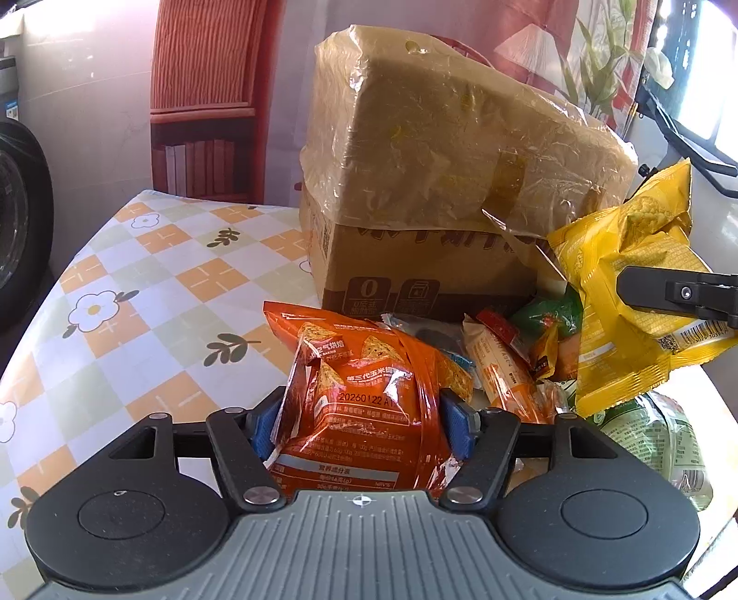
**Question:** please estimate depth for the spot at 512,135
**Answer:** 20.3 centimeters.

**Question:** So how far is the spot at 575,377 from the spot at 557,99?
**Answer:** Around 21.8 centimeters, point to point.

**Question:** distance from camera to the spot at 500,144?
**Answer:** Its depth is about 20.7 centimeters.

